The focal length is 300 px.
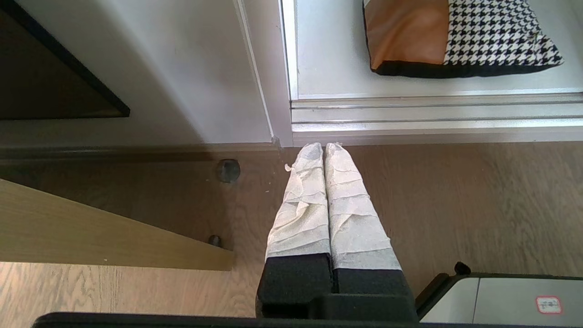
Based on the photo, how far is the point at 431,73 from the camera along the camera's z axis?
0.71 metres

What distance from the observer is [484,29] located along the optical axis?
0.66 metres

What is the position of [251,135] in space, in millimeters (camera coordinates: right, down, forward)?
(-93, -79, 691)

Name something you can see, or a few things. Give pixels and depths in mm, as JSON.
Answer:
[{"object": "silvery door track", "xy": [432, 114], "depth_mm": 737}]

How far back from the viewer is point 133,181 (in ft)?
2.57

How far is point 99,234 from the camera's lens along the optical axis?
245 mm

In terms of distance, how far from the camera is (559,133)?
29.23 inches

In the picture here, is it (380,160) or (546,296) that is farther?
(380,160)

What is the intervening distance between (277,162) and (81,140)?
18.39 inches

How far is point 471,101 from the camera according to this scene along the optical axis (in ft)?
2.44

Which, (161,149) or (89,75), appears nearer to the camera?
(89,75)

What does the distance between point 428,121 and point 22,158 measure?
1.06 meters

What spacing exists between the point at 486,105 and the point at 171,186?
2.716 feet

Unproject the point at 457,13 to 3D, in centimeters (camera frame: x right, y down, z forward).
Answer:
(37.5, -35.2, 66.7)

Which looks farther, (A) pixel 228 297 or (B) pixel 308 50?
(B) pixel 308 50

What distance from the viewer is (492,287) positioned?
1.434ft

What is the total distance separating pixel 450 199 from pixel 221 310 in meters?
0.60

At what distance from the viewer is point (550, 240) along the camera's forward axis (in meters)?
0.69
